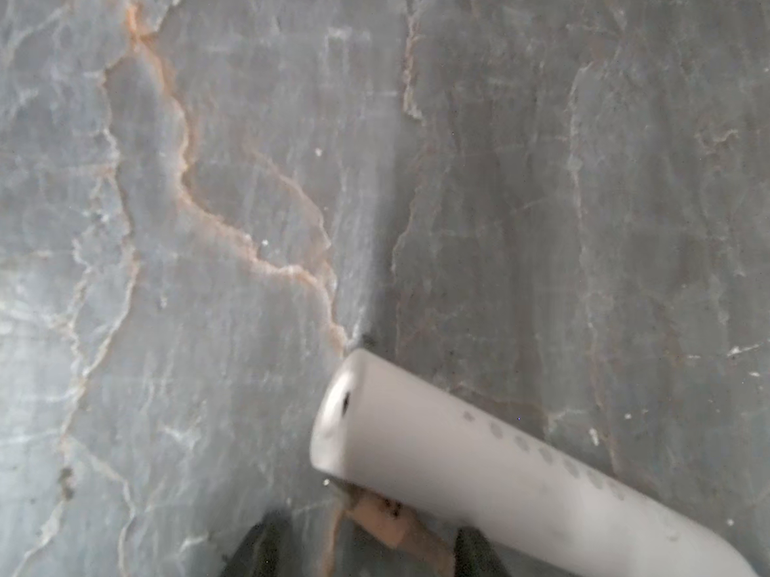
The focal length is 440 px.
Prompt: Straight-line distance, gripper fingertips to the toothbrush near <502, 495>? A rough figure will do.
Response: 1 inch

